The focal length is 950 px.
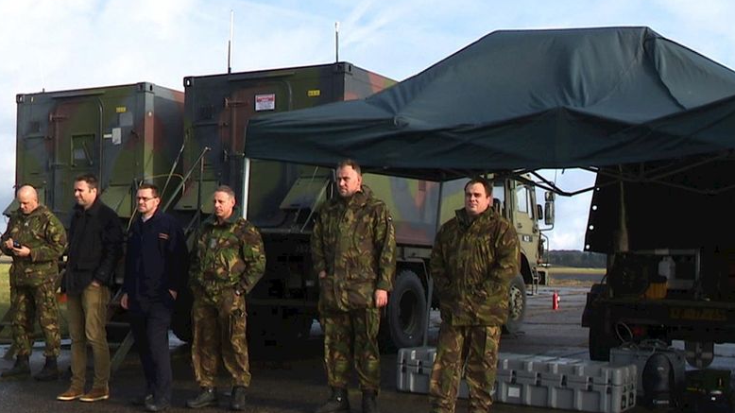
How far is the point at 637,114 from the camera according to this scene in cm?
654

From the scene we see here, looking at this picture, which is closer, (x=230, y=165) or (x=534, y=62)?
(x=534, y=62)

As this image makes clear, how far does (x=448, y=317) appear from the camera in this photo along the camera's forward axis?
6.60 m

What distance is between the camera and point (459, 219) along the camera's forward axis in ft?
22.1

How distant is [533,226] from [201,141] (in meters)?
6.23

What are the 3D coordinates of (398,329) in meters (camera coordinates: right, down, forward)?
(0.36, 1.46, 11.25)

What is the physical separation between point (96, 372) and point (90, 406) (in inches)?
16.9

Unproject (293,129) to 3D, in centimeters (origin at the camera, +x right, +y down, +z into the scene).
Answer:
(-59, -62, 769)

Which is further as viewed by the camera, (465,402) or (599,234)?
(599,234)

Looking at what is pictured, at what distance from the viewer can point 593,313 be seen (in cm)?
892

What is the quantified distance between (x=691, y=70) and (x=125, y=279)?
15.5ft

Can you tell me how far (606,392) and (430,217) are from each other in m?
5.20

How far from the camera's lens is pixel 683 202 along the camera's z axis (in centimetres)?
932

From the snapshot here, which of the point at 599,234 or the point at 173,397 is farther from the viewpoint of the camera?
the point at 599,234

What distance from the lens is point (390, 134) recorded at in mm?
7228

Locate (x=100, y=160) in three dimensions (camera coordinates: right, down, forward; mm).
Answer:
(-3270, -565, 11846)

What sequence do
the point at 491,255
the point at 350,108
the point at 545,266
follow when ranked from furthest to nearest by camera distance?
the point at 545,266, the point at 350,108, the point at 491,255

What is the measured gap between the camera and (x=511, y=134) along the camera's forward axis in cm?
684

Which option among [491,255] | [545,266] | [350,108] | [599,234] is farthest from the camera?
[545,266]

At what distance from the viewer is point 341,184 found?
271 inches

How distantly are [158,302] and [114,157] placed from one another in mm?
4997

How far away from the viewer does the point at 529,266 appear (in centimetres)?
1508

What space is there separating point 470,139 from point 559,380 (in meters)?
2.11
